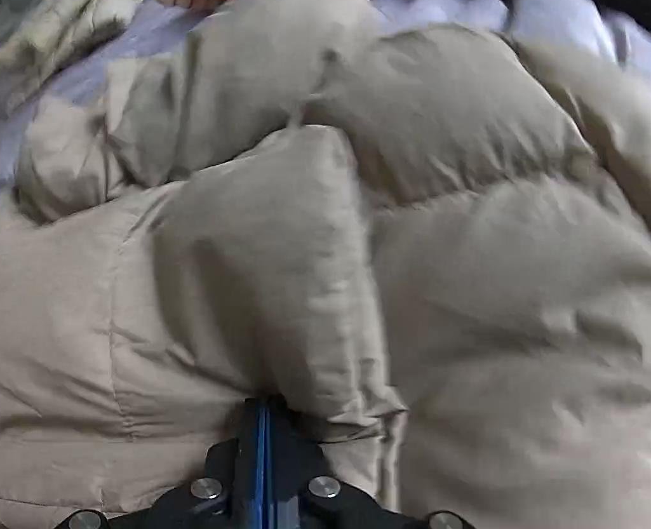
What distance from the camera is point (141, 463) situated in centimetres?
9.7

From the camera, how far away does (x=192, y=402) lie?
10.3cm

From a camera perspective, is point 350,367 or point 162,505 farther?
point 350,367

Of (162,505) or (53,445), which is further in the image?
(53,445)

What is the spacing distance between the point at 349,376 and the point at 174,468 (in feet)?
0.191

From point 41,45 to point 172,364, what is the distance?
0.666 meters

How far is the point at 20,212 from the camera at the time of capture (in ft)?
0.601

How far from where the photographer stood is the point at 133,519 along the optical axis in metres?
0.058

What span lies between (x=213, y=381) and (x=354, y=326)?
45 mm

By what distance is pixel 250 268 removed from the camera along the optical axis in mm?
101

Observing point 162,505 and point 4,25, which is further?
point 4,25

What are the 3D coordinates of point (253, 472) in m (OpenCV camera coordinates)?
(-0.015, 0.045, 0.074)

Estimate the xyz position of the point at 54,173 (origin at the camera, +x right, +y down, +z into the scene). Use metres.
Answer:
(-0.137, -0.052, 0.164)

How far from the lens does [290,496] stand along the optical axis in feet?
0.229

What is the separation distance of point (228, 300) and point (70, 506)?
8.4 cm

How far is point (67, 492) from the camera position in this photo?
87 millimetres

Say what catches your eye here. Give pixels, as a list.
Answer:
- coat [402,260]

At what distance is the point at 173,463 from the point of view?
0.319ft
